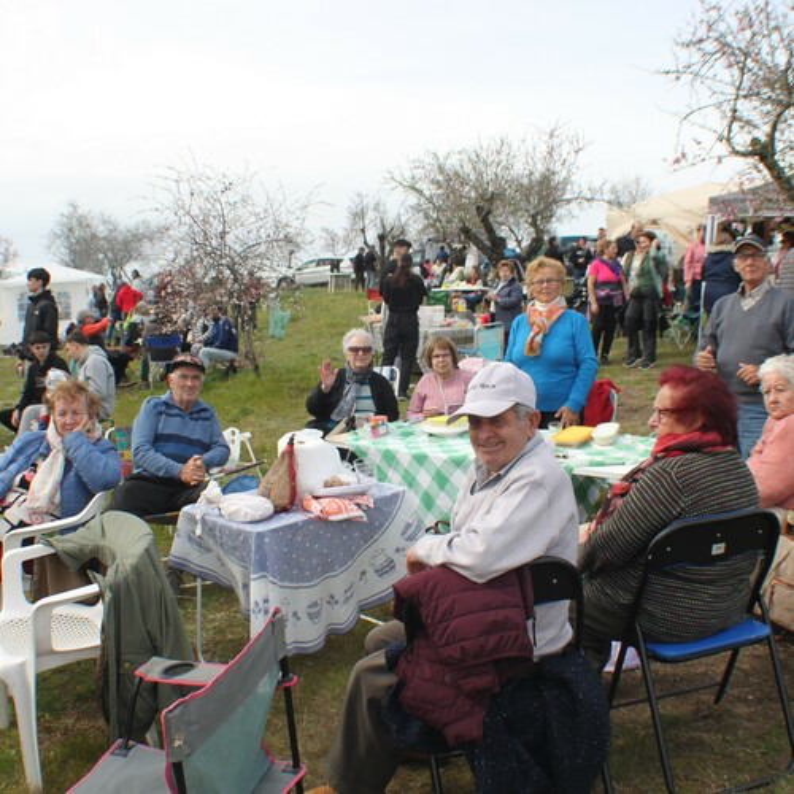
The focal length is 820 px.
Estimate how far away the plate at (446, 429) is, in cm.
447.1
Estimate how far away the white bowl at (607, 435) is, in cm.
417.6
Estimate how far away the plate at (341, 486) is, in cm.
345.9
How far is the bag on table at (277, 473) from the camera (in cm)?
337.5
